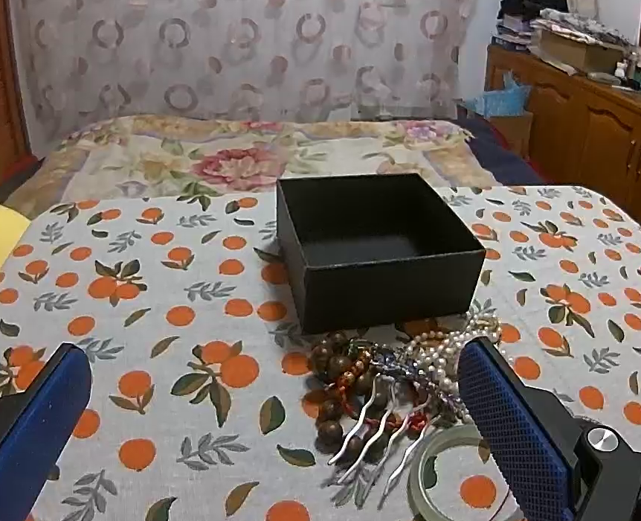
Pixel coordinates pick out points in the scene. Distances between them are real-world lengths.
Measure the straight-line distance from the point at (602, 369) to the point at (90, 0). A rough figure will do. 226 centimeters
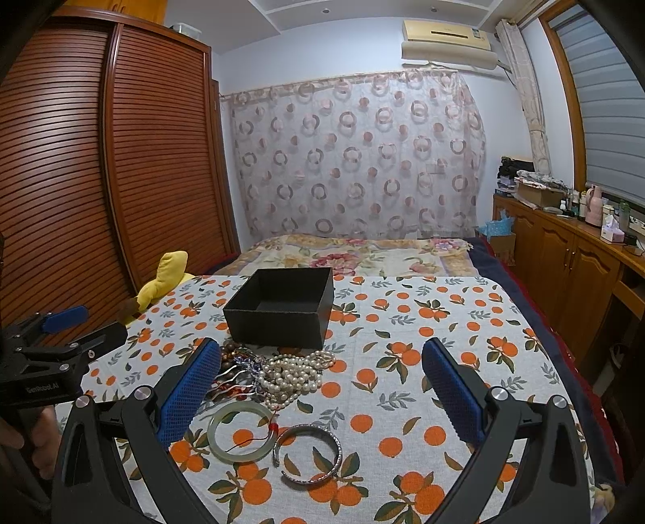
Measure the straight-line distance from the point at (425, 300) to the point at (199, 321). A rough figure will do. 38 centimeters
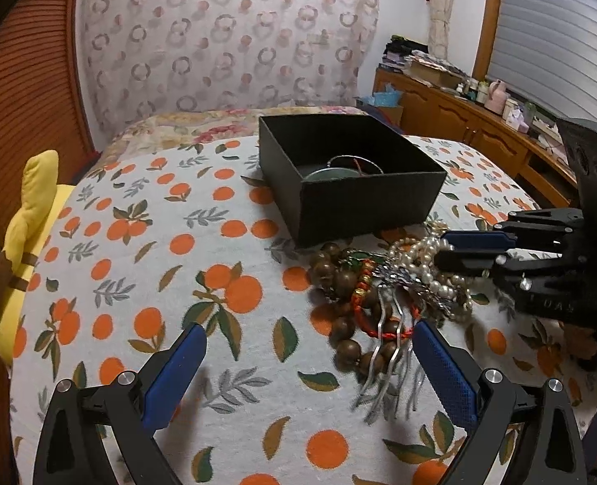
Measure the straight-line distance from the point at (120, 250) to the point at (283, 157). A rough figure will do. 15 centimeters
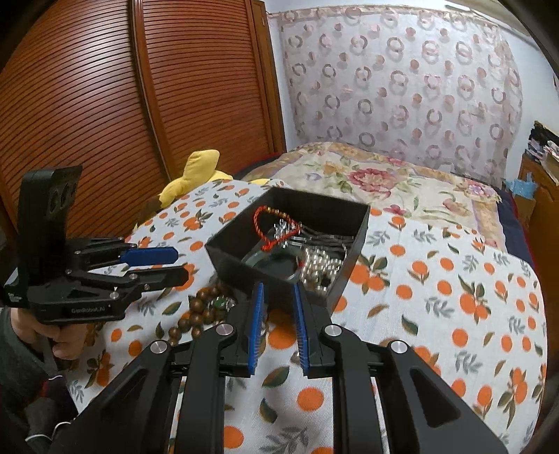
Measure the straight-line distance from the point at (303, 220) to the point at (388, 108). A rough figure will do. 187 centimeters
